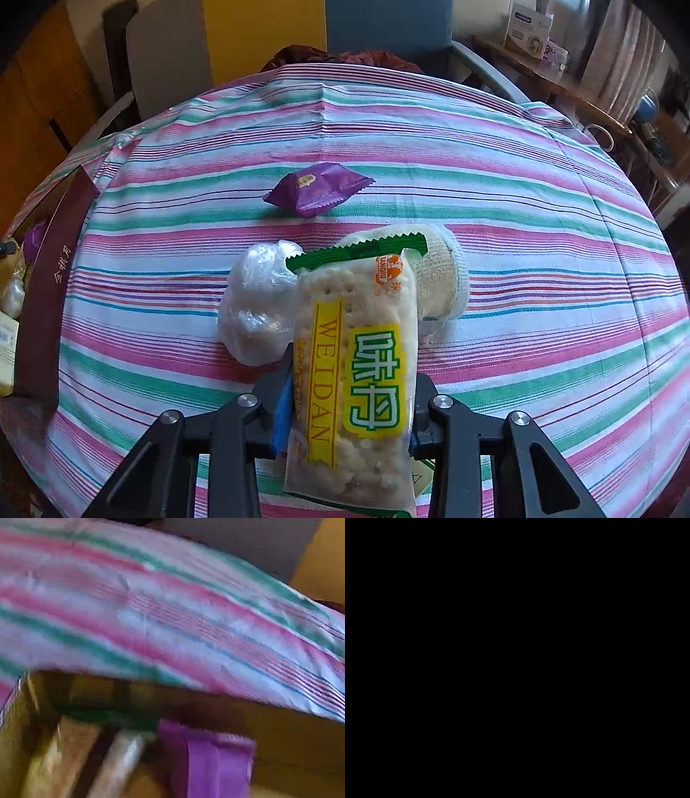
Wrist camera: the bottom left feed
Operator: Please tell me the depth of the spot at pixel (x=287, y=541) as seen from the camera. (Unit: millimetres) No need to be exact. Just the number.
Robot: 731
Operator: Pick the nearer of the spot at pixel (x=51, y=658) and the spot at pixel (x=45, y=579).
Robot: spot at pixel (x=51, y=658)
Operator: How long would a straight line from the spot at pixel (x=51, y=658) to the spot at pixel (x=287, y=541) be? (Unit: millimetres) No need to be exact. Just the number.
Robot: 693
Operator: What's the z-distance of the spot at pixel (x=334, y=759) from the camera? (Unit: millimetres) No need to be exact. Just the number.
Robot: 172
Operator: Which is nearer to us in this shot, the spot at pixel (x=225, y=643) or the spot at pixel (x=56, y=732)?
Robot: spot at pixel (x=56, y=732)
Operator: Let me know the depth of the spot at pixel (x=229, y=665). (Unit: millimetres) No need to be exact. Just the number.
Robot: 243
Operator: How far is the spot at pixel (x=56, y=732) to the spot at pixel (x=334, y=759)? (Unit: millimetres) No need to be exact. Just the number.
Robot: 164
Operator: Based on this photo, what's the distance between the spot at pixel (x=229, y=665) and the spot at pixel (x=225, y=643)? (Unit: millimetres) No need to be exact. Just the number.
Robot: 24
